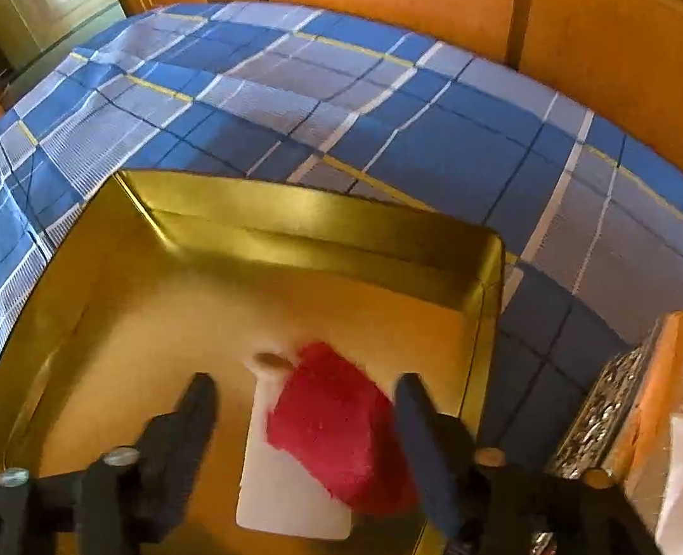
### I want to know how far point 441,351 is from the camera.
217 mm

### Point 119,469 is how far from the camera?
67 mm

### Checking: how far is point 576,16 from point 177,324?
434 mm

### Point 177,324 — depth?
240 mm

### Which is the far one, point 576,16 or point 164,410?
Point 576,16

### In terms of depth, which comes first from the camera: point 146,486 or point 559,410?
Point 146,486

